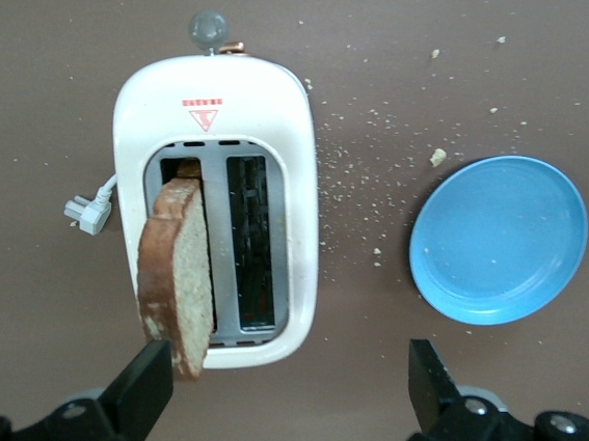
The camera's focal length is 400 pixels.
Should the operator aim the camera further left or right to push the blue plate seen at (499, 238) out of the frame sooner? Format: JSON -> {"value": "left"}
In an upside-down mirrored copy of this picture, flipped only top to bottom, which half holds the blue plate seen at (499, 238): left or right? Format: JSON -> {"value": "right"}
